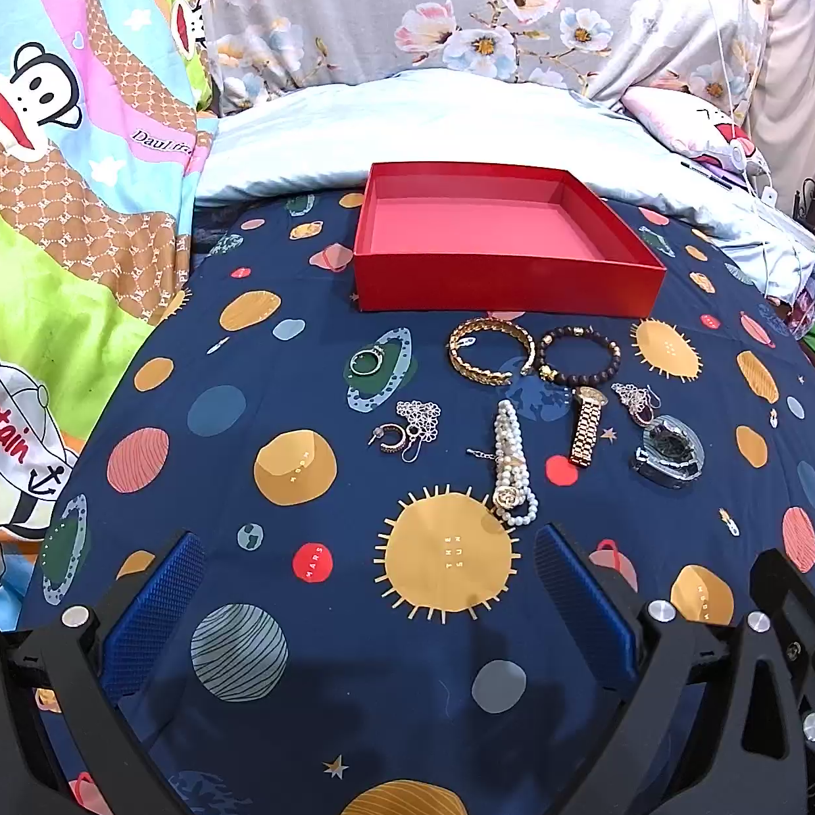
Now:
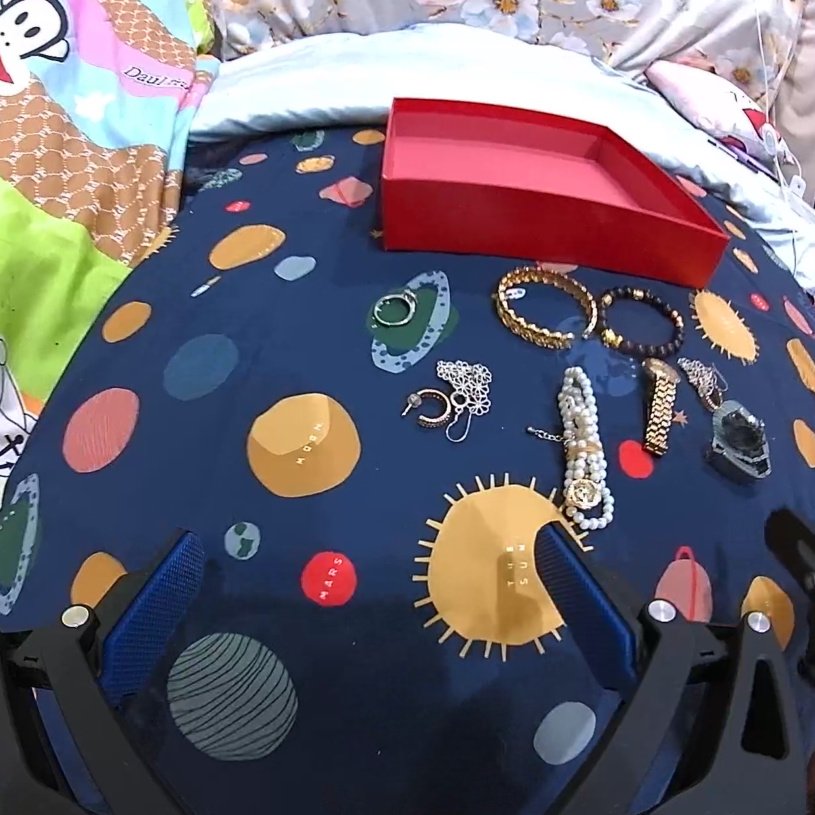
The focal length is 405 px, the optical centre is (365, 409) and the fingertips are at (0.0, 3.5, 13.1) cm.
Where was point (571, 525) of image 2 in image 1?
[501, 523]
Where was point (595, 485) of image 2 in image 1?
[517, 490]
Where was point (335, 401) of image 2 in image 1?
[318, 435]
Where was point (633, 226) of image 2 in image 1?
[572, 274]
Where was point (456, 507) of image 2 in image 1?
[407, 510]
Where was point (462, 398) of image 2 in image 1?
[415, 429]
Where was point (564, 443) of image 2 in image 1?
[495, 459]
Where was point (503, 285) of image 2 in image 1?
[455, 335]
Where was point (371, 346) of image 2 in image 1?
[347, 393]
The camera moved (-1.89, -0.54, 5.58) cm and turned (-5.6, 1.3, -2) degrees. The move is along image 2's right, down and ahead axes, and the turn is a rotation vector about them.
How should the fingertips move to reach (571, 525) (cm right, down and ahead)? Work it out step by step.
In image 1: (501, 523)
Lens distortion: too large to triangulate
Depth by eye: about 13.8 cm
Right of the camera: about 8.0 cm
Down from the camera: about 4.5 cm
Offset = (right, down, depth) - fingertips = (8.0, 4.5, 13.8) - (0.0, 3.5, 13.1) = (8.0, 1.0, 0.7) cm
Would the fingertips close on that exact spot? no
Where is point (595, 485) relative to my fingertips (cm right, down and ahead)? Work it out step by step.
In image 1: (517, 490)
Lens distortion: too large to triangulate
Depth by eye: about 13.6 cm
Right of the camera: about 8.9 cm
Down from the camera: about 2.9 cm
Offset = (right, down, depth) - fingertips = (8.9, 2.9, 13.6) - (0.0, 3.5, 13.1) = (8.9, -0.6, 0.5) cm
Would the fingertips close on that exact spot? no
